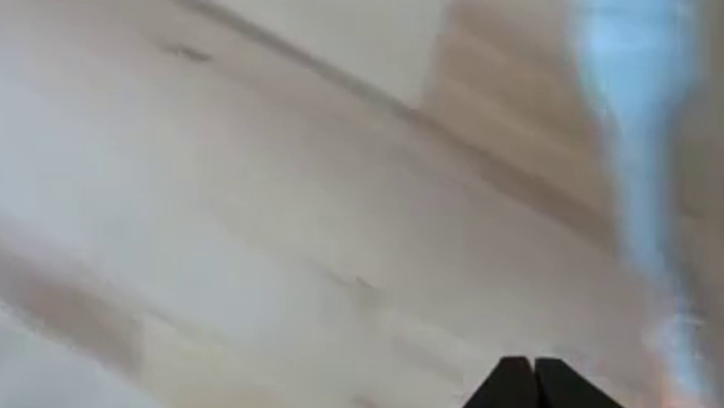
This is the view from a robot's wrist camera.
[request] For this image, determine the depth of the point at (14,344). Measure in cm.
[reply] 25.1 cm
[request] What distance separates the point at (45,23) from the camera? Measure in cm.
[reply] 16.6 cm
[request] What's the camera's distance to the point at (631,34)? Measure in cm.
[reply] 10.2 cm
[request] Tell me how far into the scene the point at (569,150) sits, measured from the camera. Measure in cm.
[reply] 11.5 cm
